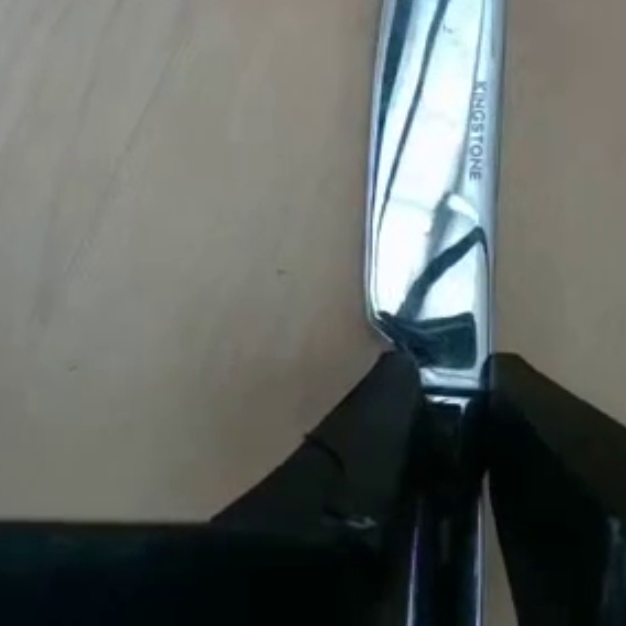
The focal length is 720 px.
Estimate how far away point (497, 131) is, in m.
0.110
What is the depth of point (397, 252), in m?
0.105
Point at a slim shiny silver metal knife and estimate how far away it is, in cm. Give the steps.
Location: (430, 206)
Endpoints: (367, 253), (492, 258)
Span in pixels = √((492 − 367)² + (258 − 253)²) = 125 px
Real span ≈ 1.9 cm
Depth = focal length × real span / span in pixels = 720 × 1.9 / 125 = 10.9 cm
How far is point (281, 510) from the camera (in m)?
0.061
